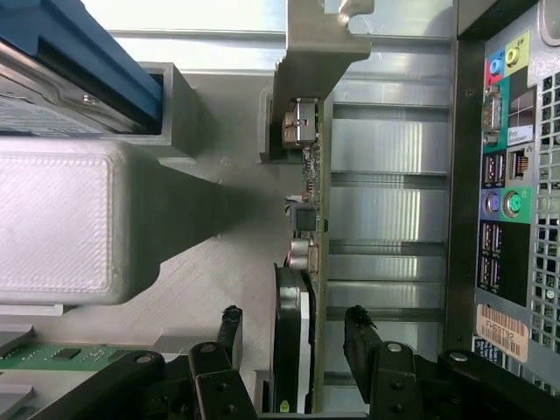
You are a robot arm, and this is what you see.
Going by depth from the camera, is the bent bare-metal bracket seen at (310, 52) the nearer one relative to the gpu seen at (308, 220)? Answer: yes
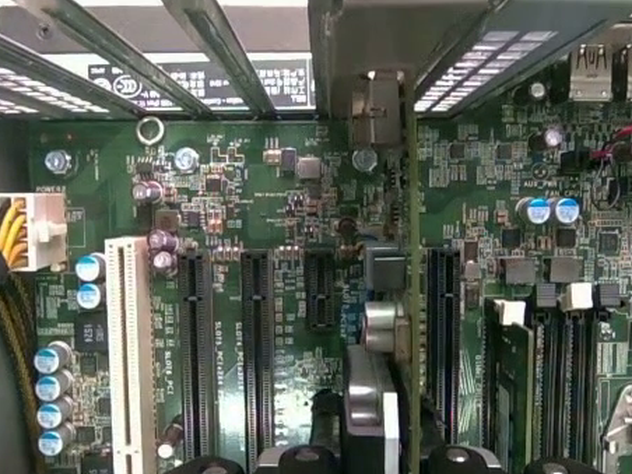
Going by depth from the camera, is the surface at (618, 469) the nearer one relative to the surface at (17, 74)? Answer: no
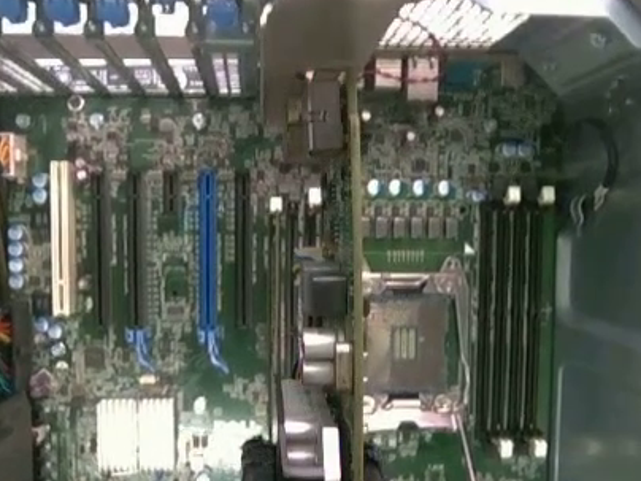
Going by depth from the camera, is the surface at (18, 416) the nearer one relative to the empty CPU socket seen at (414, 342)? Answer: yes
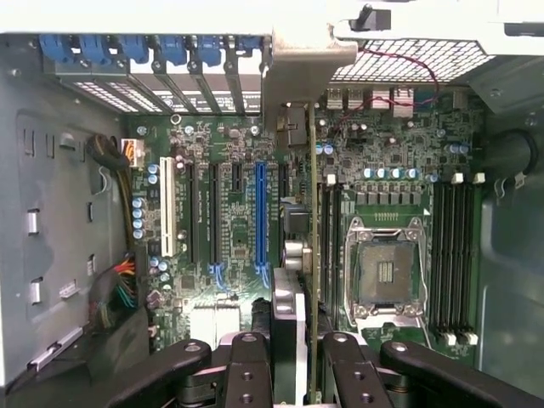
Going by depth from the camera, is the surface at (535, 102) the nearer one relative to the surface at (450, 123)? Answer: yes
